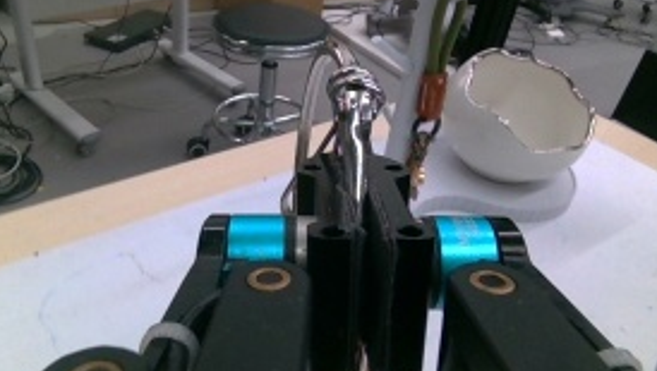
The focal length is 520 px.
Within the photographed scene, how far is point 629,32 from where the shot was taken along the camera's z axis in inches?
133.07

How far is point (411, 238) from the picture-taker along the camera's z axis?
0.266 ft

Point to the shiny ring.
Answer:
(353, 111)

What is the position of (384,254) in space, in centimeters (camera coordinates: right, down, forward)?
(0.9, 1.1, 8.4)

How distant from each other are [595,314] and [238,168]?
0.33 metres

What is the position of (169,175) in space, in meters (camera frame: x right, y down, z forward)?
(-0.152, -0.009, 0.487)

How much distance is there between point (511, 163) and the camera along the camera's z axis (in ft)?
1.53

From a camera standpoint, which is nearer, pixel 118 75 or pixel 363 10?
pixel 118 75

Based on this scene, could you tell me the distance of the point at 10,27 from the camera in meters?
2.06

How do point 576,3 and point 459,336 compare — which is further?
point 576,3

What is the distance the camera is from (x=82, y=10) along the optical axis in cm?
169.2

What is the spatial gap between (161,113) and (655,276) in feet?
5.28

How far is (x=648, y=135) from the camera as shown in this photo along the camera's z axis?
2.07 m

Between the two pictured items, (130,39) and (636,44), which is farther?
(636,44)

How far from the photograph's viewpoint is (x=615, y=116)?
2.16 meters

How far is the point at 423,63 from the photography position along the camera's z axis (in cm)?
37.6

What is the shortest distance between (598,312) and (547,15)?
3.31 m
